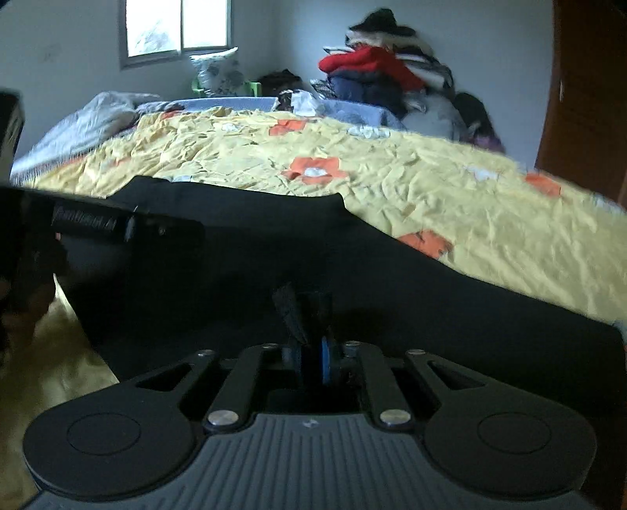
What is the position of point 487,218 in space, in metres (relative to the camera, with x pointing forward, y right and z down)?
(0.311, 0.219, -0.054)

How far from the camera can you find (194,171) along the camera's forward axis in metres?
0.433

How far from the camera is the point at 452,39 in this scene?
1579mm

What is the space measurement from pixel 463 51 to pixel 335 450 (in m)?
2.552

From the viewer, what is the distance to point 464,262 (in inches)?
9.53

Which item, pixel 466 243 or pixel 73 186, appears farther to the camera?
pixel 73 186

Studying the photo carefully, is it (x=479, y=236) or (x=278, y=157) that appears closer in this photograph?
(x=479, y=236)

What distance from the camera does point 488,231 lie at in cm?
28.7

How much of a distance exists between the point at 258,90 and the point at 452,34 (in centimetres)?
165.9

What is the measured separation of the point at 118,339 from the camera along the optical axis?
0.168 metres

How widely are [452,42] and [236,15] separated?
1975 mm

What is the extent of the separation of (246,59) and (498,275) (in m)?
2.999

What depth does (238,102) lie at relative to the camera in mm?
1162

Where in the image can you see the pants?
(392,283)

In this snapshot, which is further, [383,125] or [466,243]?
[383,125]

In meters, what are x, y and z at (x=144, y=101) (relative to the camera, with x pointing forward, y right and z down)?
(1.147, -0.828, -0.810)

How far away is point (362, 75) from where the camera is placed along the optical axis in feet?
5.039

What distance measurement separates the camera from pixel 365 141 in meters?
0.565
